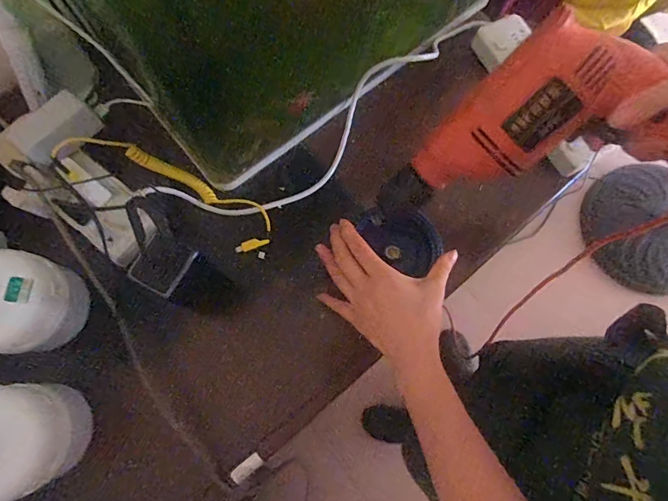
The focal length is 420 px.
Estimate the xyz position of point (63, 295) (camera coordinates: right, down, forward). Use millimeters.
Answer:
(-277, 46, 430)

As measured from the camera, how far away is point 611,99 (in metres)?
0.312

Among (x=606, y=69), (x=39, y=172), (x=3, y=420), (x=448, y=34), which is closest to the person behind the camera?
(x=606, y=69)

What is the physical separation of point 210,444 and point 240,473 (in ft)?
0.160

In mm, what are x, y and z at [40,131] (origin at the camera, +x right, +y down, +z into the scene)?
(-331, -134, 472)

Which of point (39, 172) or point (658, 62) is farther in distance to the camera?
point (39, 172)

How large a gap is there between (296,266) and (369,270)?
0.451ft

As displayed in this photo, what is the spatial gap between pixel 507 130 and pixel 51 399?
0.480 m

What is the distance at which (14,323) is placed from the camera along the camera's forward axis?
39.7cm

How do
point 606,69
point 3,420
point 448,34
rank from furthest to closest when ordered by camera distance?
point 448,34 → point 3,420 → point 606,69

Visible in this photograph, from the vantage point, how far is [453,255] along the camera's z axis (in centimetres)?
43.5

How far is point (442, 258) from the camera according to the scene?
1.416ft

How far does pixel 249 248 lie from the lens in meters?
0.515

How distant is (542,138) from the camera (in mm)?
334

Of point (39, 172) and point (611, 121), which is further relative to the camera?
point (39, 172)

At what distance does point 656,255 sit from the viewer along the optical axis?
126.1cm

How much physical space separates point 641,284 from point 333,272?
4.139ft

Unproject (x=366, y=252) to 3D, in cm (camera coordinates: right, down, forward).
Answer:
(3.2, 0.2, 42.2)

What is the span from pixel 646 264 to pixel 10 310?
4.955 feet

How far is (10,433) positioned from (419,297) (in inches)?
15.34

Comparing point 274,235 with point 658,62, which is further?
point 274,235

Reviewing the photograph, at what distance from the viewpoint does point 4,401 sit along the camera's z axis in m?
0.377

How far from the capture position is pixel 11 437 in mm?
373
